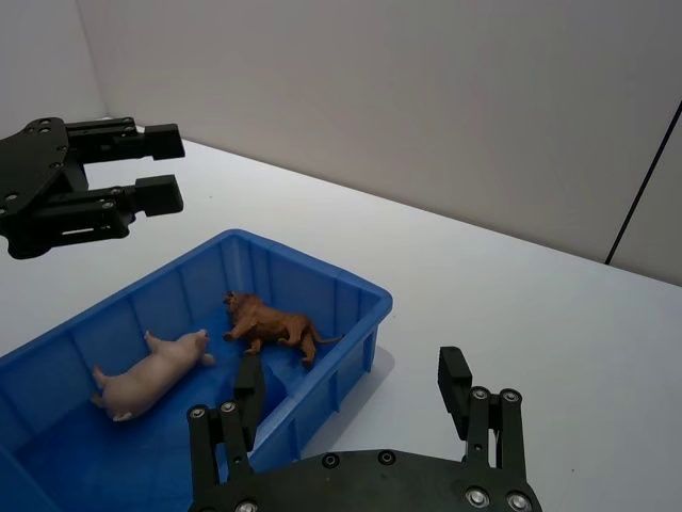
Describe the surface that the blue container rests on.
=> A plain white tabletop
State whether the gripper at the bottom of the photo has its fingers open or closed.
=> Its fingers are open.
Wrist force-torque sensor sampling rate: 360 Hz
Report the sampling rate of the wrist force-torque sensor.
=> 360 Hz
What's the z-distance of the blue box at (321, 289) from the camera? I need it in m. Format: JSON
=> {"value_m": 0.362}
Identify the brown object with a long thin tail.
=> It is a toy lion.
